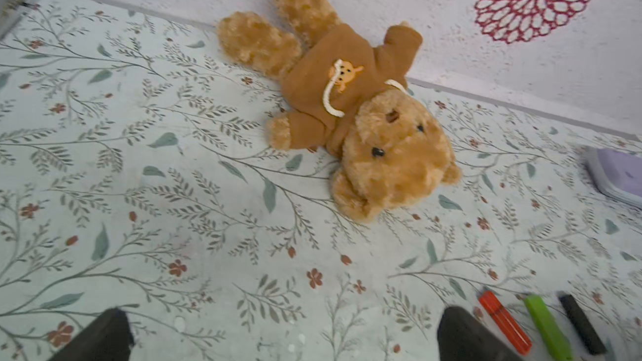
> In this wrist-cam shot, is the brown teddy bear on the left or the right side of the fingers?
I'd say right.
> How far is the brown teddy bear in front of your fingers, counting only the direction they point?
Around 28.1 centimeters forward.
